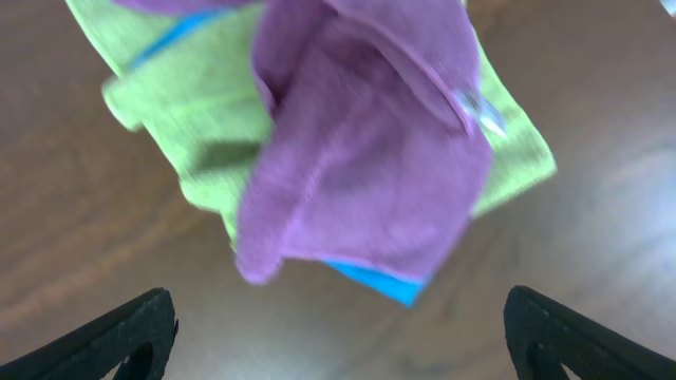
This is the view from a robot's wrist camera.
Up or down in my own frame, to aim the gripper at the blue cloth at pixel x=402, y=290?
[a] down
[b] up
a
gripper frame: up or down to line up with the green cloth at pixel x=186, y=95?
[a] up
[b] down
a
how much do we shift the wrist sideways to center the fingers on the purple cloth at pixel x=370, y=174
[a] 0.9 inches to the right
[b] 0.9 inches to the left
a
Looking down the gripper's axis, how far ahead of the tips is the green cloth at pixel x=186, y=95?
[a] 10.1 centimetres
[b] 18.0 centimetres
b
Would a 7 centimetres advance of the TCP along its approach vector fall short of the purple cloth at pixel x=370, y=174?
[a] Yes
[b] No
a
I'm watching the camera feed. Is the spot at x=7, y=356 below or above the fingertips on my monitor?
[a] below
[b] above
a
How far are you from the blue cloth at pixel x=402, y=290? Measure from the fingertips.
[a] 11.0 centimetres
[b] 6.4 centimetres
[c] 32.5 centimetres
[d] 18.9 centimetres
d
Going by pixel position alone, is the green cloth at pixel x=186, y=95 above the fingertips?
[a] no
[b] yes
b
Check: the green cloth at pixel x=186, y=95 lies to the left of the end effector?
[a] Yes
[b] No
a
